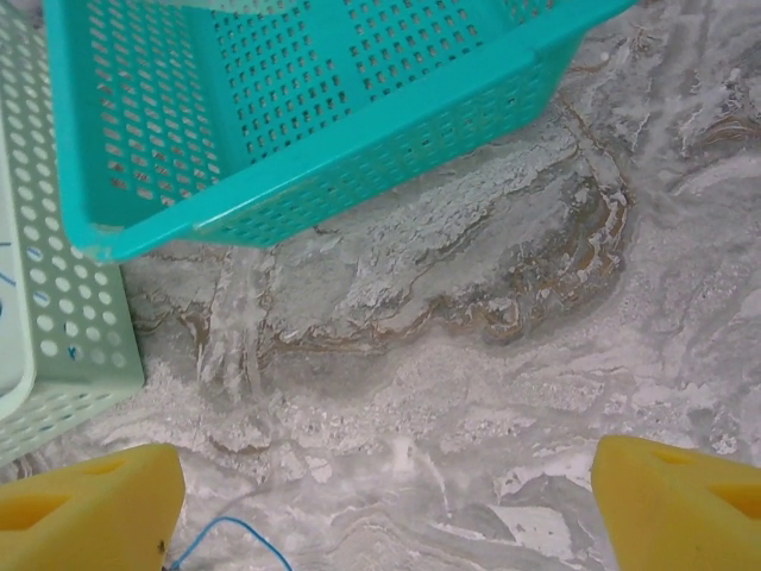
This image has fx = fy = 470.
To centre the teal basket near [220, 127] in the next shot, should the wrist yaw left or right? Left
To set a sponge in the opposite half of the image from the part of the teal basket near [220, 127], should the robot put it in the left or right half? Right
